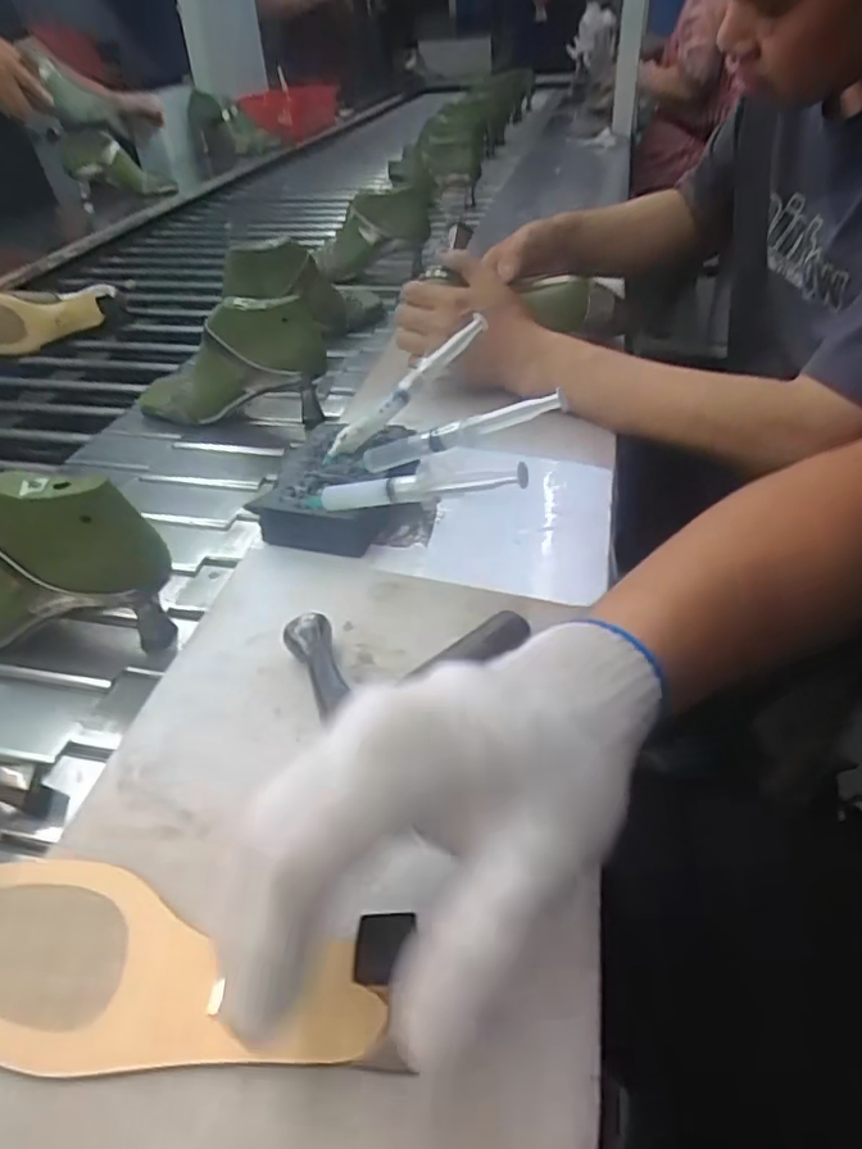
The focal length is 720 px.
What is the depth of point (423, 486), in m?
0.453
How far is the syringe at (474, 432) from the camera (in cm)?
48.3
